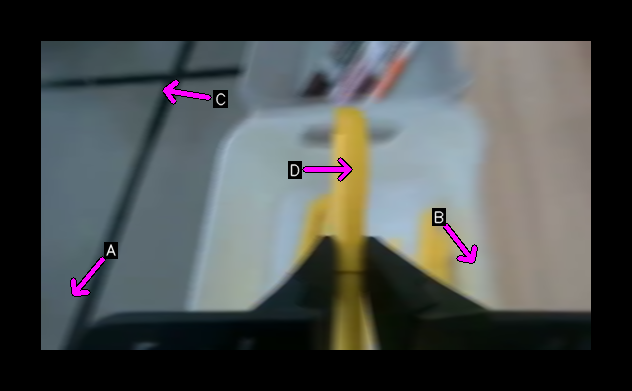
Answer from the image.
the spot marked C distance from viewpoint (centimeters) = 156.1
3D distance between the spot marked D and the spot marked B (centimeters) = 13.3
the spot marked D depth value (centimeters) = 10.3
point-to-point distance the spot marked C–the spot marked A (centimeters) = 99.7
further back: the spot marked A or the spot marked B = spot marked A
